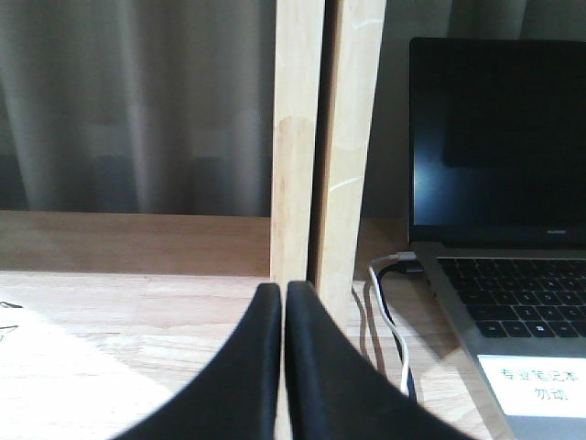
The spot at (365,380) appears at a camera distance of 7.5 centimetres.
The depth of the spot at (32,150) is 57.3 centimetres.
The camera sees the spot at (139,85) at a depth of 54.6 centimetres.
The spot at (298,316) has a depth from the camera of 9.7 centimetres.
Along the camera's viewing axis, the spot at (203,163) is 58.2 centimetres out.
Relative to the camera, the spot at (90,44) sits at a depth of 52.7 centimetres.
The distance from the camera to the spot at (215,166) comes out to 58.3 centimetres.
